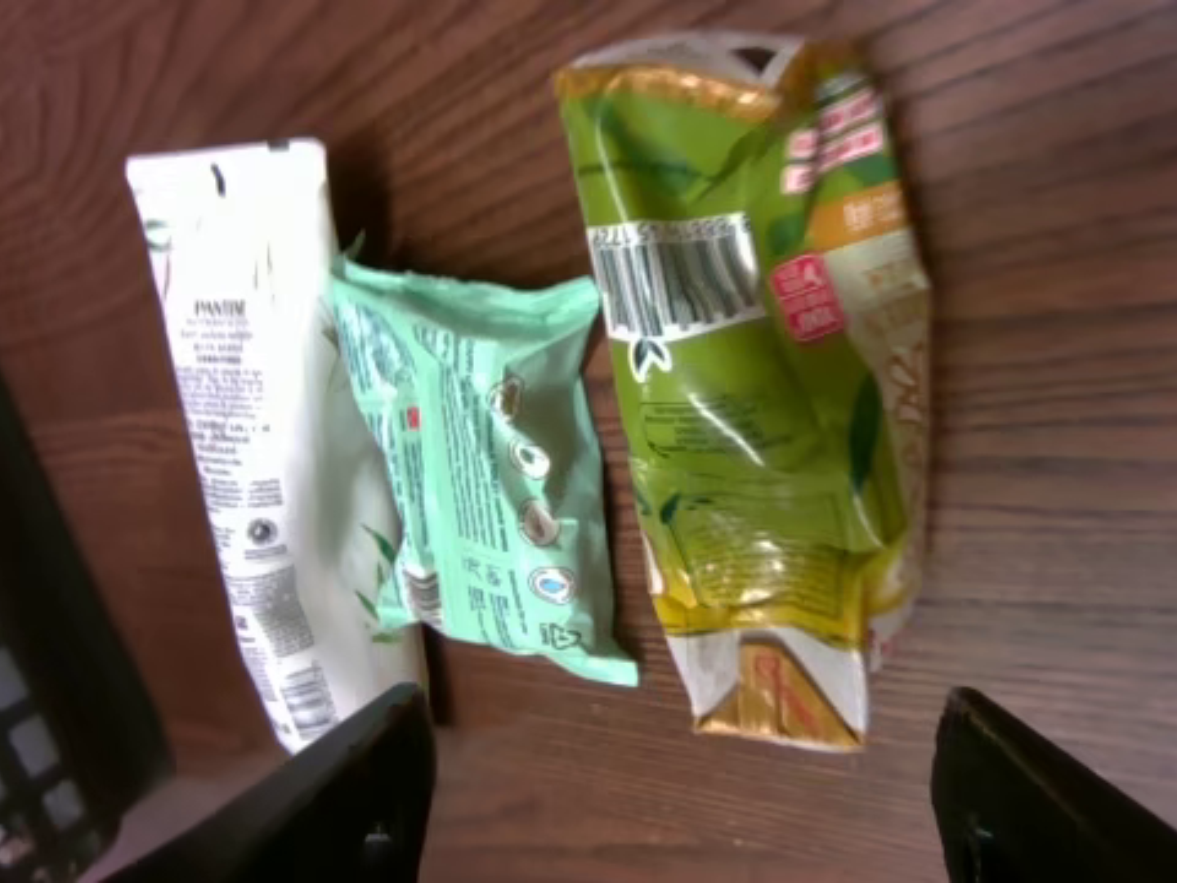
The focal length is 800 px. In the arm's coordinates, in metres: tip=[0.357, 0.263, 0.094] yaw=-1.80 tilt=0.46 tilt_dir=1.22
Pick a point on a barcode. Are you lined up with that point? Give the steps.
Barcode: pixel (678, 280)
Where the gripper would land: (819, 531)
Offset right in the image ≈ -0.025 m
Offset up in the image ≈ 0.042 m
Image right, in the arm's axes = (cos(yaw), sin(yaw)) = (cos(-1.80), sin(-1.80)) = (-0.227, -0.974)
Image up, in the arm's axes = (-sin(yaw), cos(yaw)) = (0.974, -0.227)
Move = offset right * image right + offset up * image up = -0.025 * (-0.227, -0.974) + 0.042 * (0.974, -0.227) = (0.047, 0.015) m
Target = tip + move = (0.357, 0.263) + (0.047, 0.015) = (0.404, 0.278) m
Distance to move = sqrt(0.047^2 + 0.015^2) = 0.049 m
Lined up (within 0.02 m)? 0.049 >= 0.02, so no
